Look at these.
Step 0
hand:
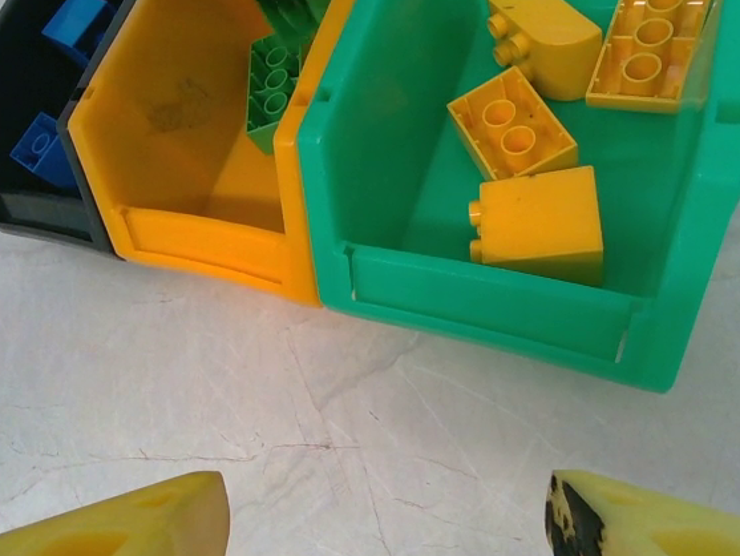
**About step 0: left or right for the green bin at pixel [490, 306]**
right

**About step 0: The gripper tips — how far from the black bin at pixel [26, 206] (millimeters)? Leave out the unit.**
293

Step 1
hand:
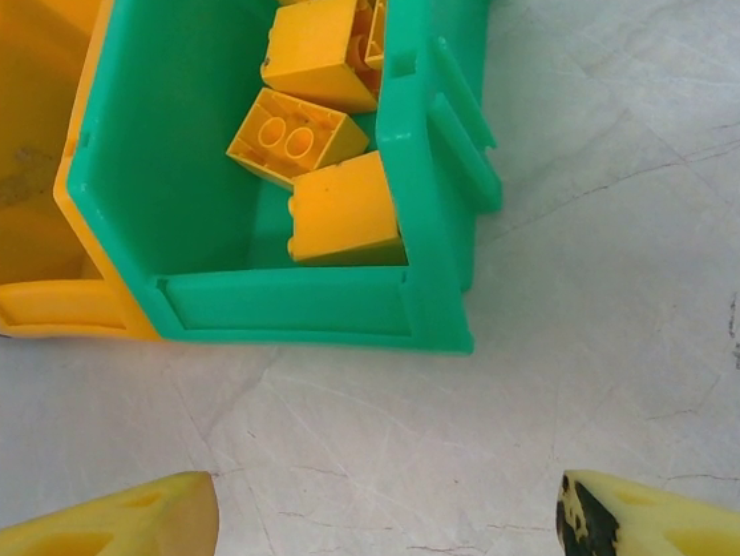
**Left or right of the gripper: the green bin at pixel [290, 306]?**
left

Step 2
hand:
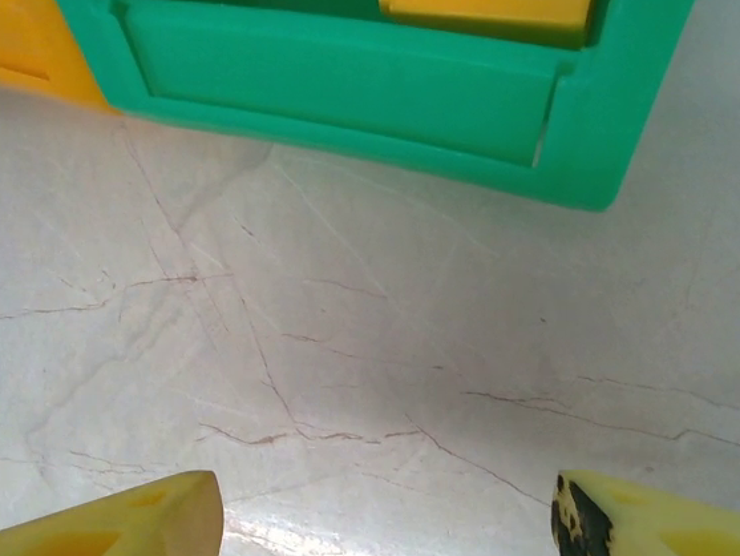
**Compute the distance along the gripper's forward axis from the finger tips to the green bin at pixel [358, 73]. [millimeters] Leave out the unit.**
43

